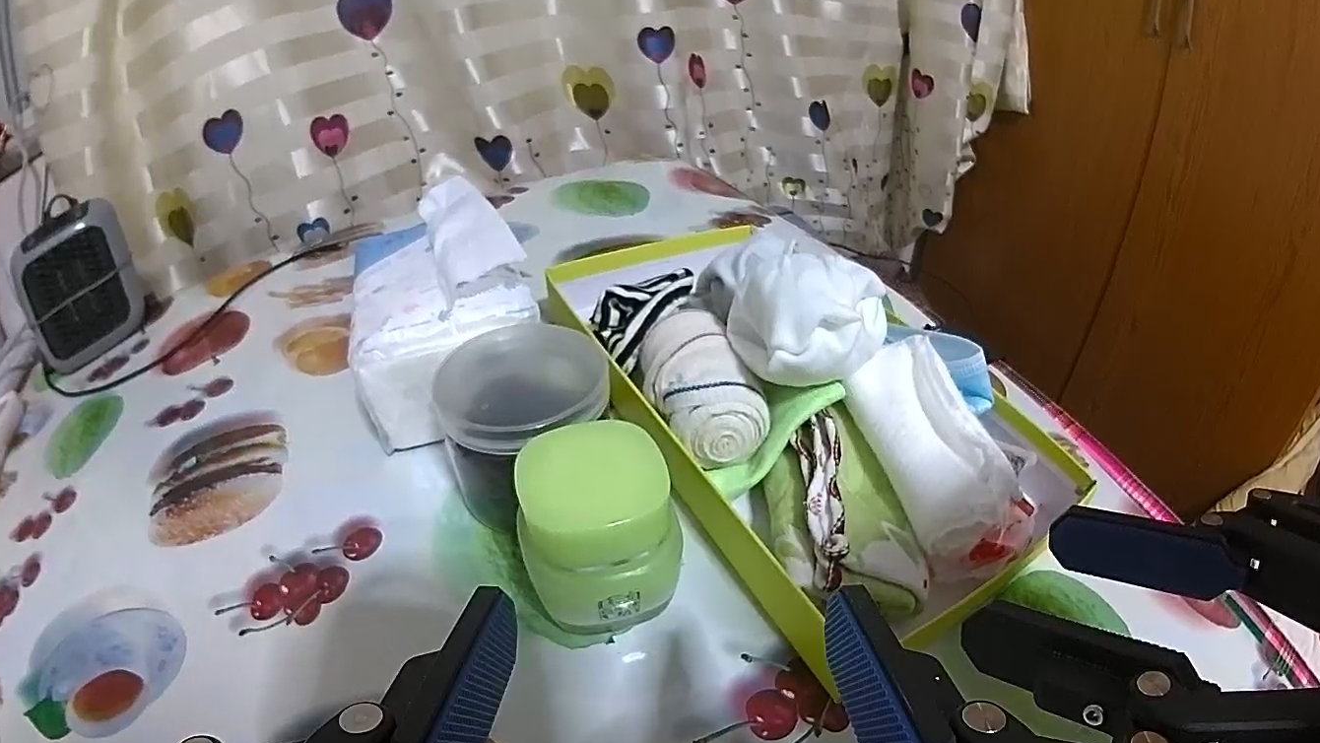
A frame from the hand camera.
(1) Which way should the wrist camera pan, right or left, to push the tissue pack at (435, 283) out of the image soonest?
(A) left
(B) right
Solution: B
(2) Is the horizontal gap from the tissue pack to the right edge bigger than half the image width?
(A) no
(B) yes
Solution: B
